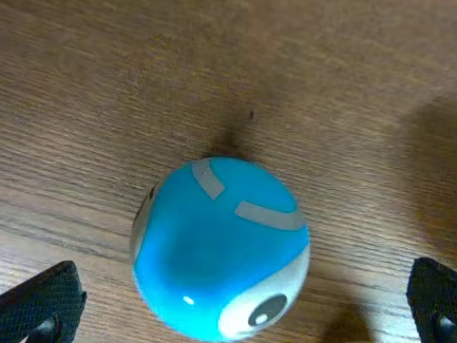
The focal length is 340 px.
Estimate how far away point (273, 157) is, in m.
0.149
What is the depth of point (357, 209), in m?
0.152
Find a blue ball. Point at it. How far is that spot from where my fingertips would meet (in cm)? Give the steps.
Where the fingertips would meet: at (245, 278), depth ≈ 9.5 cm
Blue ball: at (221, 231), depth ≈ 9.7 cm
Forward = object depth - fingertip depth = 9.7 - 9.5 = 0.2 cm
Right of the fingertips ≈ -0.7 cm
Down from the fingertips ≈ -1.3 cm
Total distance = √(forward² + right² + down²) = √(0.2² + (-0.7)² + (-1.3)²) = 1.5 cm
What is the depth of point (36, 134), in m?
0.145
